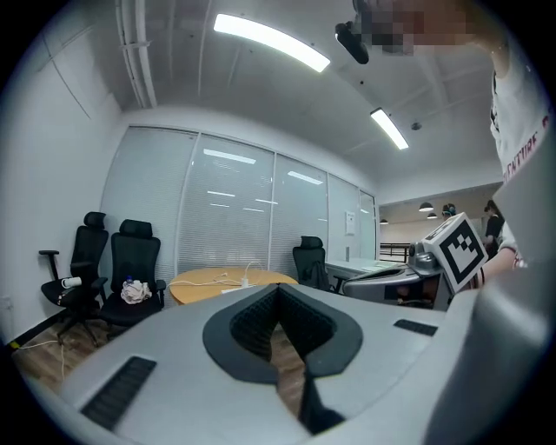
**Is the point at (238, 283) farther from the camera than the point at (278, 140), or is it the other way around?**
point at (278, 140)

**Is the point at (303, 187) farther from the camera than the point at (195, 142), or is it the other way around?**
point at (303, 187)

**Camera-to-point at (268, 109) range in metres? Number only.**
1.88

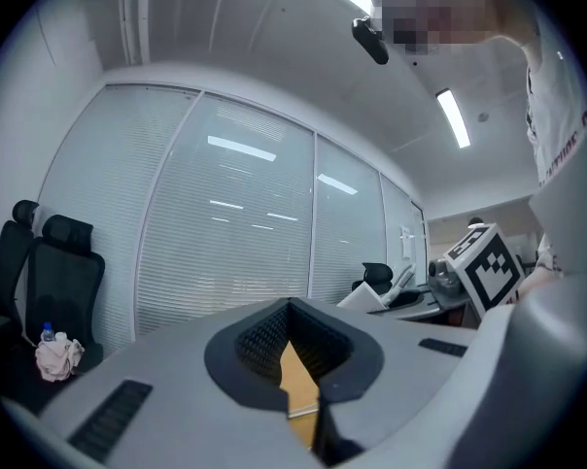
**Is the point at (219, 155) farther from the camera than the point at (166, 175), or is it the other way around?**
point at (219, 155)

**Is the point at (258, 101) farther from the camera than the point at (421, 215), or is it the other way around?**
point at (421, 215)

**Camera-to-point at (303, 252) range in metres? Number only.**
1.02

